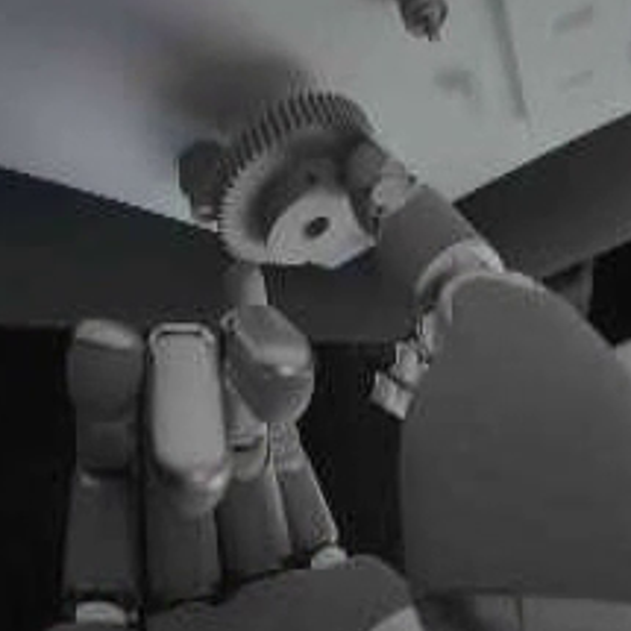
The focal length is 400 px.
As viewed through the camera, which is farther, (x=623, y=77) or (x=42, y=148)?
(x=623, y=77)

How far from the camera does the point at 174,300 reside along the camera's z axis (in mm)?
300

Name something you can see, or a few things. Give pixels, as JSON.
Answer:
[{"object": "gear", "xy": [289, 177]}]

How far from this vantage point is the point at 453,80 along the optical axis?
15.3 cm

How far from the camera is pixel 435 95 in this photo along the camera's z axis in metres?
0.161

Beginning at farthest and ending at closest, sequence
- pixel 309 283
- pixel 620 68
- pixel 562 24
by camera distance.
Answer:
pixel 309 283 > pixel 620 68 > pixel 562 24

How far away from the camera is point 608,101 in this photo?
174 millimetres

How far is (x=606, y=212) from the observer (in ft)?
1.230

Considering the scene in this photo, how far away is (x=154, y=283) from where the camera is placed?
26.7cm

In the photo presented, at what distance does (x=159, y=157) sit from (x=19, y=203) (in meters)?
0.075

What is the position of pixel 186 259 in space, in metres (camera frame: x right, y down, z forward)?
(-0.085, -0.030, 0.253)

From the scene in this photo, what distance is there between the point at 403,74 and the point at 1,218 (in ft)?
0.626

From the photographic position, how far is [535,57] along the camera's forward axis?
13.8 cm

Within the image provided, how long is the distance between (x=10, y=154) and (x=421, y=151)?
18.8 centimetres

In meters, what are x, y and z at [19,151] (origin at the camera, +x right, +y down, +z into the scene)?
(-0.111, -0.050, 0.121)

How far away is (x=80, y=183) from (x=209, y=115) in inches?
2.44

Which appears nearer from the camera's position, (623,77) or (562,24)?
(562,24)

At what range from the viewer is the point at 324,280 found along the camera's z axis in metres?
0.357
